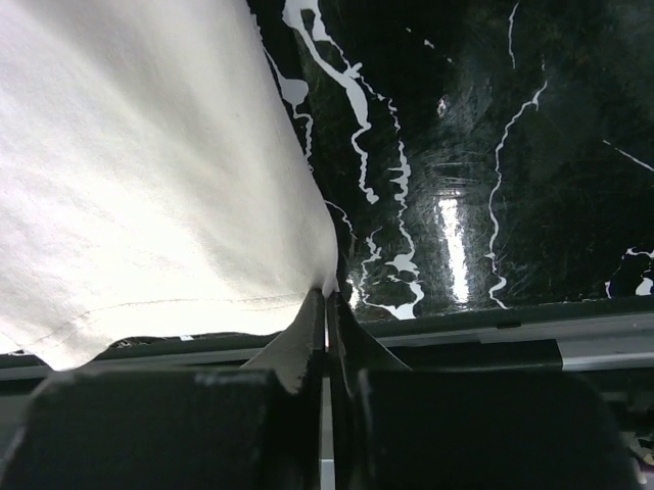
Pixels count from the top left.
**So how far away from us is the spot at pixel (524, 149) in this picture?
Options: 46.2 centimetres | 22.0 centimetres | 10.5 centimetres | 97.1 centimetres**
10.5 centimetres

**How long would a straight line from the spot at pixel (113, 333) to the spot at pixel (627, 379) be?
Options: 73.0 centimetres | 33.0 centimetres | 49.1 centimetres | 22.2 centimetres**
22.2 centimetres

**Distance to the spot at pixel (627, 379) exceeds distance to the spot at pixel (0, 242) by how much?
Options: 4.5 centimetres | 2.7 centimetres | 7.3 centimetres | 1.7 centimetres**
4.5 centimetres

**what depth is the spot at pixel (113, 333) at
Options: 38.1 centimetres | 16.4 centimetres | 58.1 centimetres | 25.0 centimetres**
16.4 centimetres

